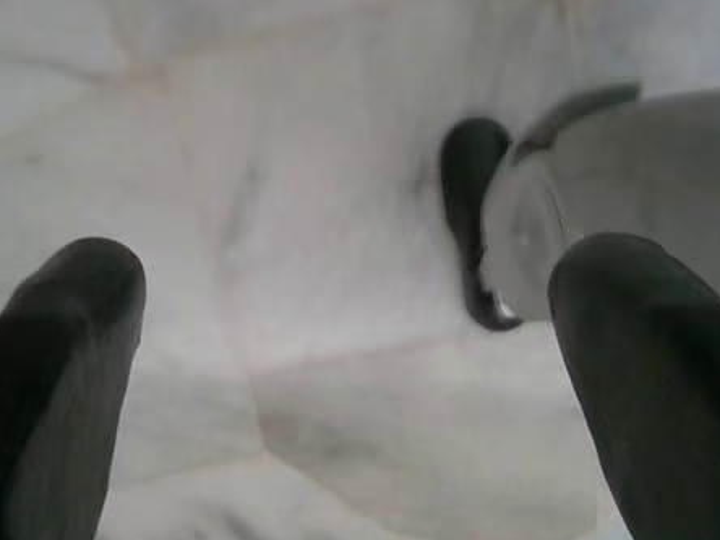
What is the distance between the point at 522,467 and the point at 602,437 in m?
0.594

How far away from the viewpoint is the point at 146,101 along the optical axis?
0.586 meters

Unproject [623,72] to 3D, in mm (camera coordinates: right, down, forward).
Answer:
(230, -173, 581)

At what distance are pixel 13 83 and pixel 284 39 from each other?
264mm

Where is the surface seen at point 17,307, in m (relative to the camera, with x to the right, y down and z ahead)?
(-0.041, 0.005, 0.074)

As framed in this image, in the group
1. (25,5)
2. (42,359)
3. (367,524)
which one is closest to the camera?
(42,359)

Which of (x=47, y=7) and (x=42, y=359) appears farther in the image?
(x=47, y=7)

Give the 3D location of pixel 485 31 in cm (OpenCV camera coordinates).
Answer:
(11.0, -20.9, 57.2)

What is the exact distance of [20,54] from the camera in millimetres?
575

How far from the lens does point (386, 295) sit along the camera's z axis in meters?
0.623

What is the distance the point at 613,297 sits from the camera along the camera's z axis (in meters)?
0.089

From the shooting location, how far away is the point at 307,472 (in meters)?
0.653

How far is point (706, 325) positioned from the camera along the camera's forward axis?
76 mm

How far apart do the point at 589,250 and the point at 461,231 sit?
0.501 m

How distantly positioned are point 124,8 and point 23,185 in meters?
0.198

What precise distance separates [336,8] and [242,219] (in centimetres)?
21.0

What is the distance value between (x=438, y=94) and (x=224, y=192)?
216 mm

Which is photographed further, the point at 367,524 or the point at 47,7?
the point at 367,524

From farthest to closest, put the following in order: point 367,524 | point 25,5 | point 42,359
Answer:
point 367,524
point 25,5
point 42,359

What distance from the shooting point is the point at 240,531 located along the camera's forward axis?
66.7 cm

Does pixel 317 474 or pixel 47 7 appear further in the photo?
pixel 317 474

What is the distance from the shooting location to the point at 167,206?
1.996 feet

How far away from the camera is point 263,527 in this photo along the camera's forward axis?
2.185ft
